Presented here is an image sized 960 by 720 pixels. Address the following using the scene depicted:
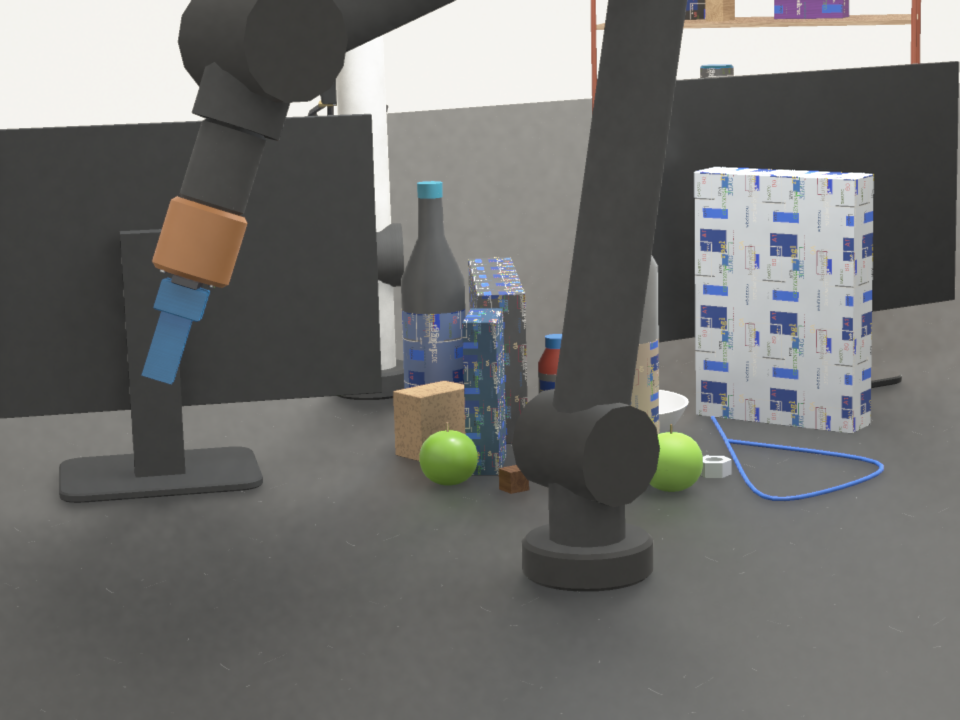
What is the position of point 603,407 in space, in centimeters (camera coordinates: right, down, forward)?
(11.1, 4.3, 183.4)

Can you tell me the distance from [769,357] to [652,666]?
863 millimetres

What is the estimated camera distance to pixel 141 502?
2190mm

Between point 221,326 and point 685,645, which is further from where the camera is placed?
point 221,326

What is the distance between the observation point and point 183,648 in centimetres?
172.6

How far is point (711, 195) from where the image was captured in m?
2.46

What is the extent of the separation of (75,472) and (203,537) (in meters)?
0.29

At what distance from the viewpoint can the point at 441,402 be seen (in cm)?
233.6

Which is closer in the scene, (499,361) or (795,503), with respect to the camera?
(795,503)

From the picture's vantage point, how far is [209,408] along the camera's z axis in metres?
2.63

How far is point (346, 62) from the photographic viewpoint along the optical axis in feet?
8.67

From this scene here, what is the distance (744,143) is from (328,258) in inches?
23.92

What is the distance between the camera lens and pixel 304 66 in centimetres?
155.9

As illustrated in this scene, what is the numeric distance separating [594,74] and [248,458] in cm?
183.0

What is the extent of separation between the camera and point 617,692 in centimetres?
159.7

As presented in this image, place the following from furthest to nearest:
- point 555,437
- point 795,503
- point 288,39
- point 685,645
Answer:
point 795,503, point 555,437, point 685,645, point 288,39

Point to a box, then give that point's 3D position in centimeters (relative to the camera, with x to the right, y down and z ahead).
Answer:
[426,415], at (-6.1, 6.3, 232.4)

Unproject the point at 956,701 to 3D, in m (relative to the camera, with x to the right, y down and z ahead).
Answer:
(0.363, 0.260, 1.560)
